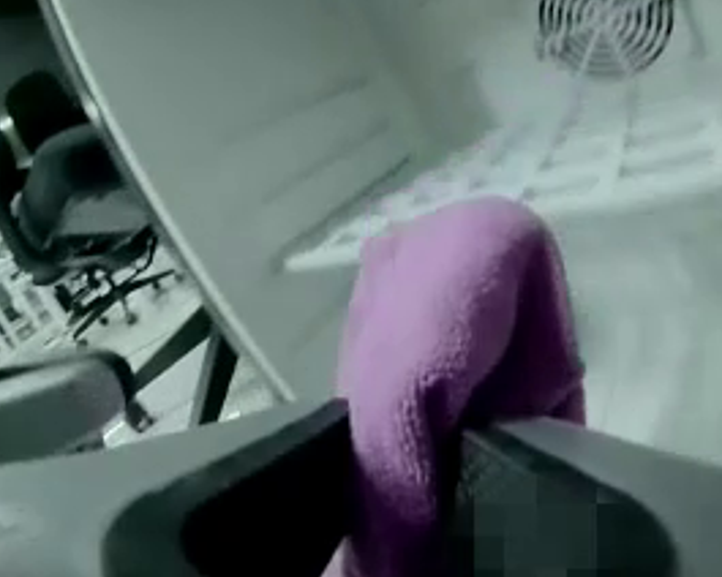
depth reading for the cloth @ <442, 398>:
91 mm.
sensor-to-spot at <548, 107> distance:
233 mm.
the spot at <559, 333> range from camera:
103 mm.
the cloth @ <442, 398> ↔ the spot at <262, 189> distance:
174 mm.
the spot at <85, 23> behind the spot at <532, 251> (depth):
60 mm.
